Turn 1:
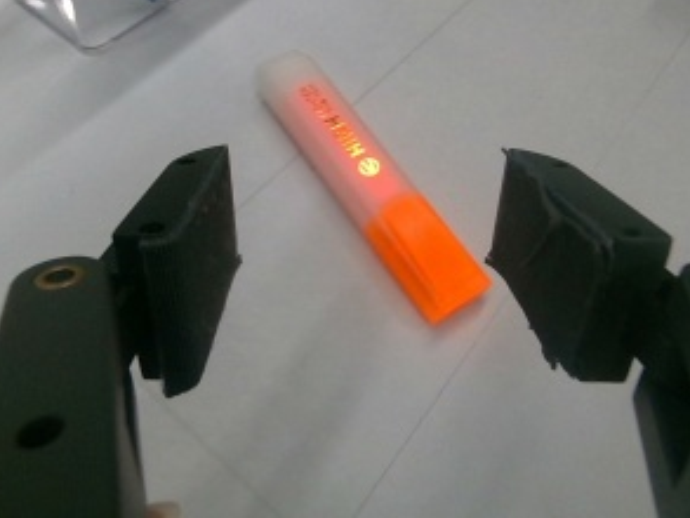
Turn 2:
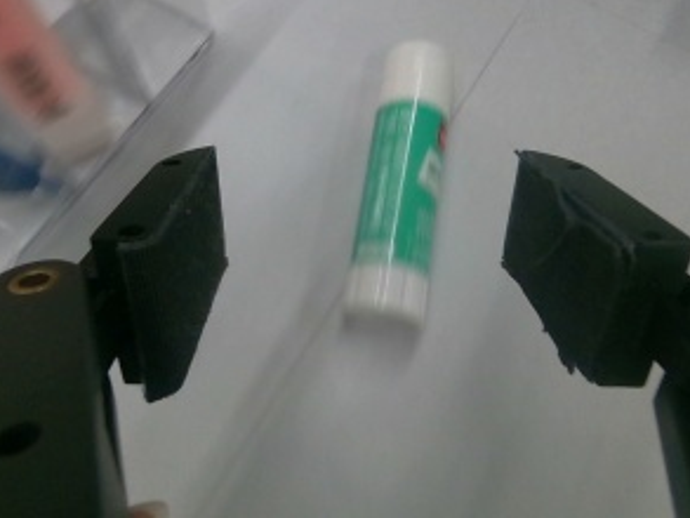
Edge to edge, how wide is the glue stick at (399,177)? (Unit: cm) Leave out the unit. 2.3
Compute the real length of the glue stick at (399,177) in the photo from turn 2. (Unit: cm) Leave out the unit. 10.4
